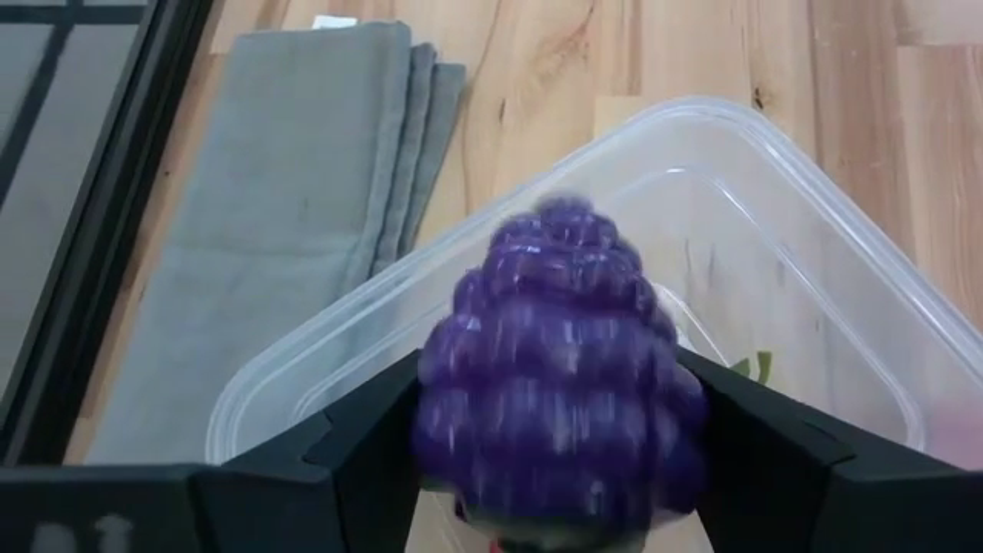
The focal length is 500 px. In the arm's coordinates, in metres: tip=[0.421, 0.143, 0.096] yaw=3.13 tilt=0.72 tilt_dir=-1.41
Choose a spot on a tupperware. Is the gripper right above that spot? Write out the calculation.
Tupperware: at (784, 278)
Spot straight below the gripper: (542, 368)
Offset right in the picture ≈ 0.093 m
Offset up in the picture ≈ 0.050 m
Picture right, in the arm's axes = (cos(yaw), sin(yaw)) = (cos(3.13), sin(3.13)) = (-1.000, 0.012)
Picture up, in the arm's axes = (-sin(yaw), cos(yaw)) = (-0.012, -1.000)
Move = offset right · picture right + offset up · picture up = 0.093 · (-1.000, 0.012) + 0.050 · (-0.012, -1.000) = (-0.094, -0.049) m
New position = tip + move = (0.421, 0.143) + (-0.094, -0.049) = (0.327, 0.094) m
Length of the move = √((-0.094)² + (-0.049)²) = 0.106 m
Lined up (within 0.02 m)? 0.106 ≥ 0.02, so no
